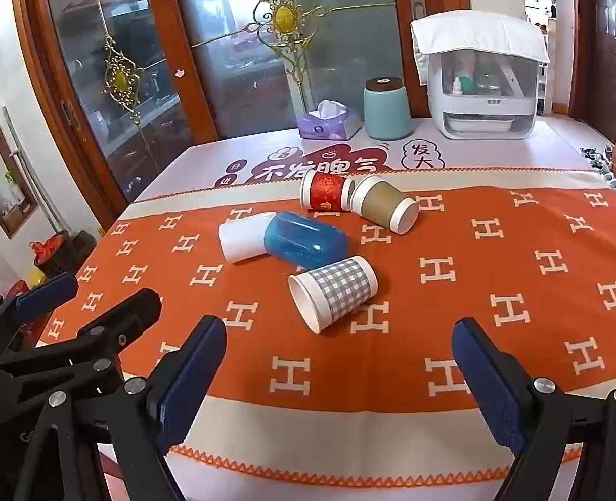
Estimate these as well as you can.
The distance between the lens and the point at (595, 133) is 181.4 cm.
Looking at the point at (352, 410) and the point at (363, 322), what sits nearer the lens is the point at (352, 410).
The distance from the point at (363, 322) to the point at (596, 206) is 47.8 cm.
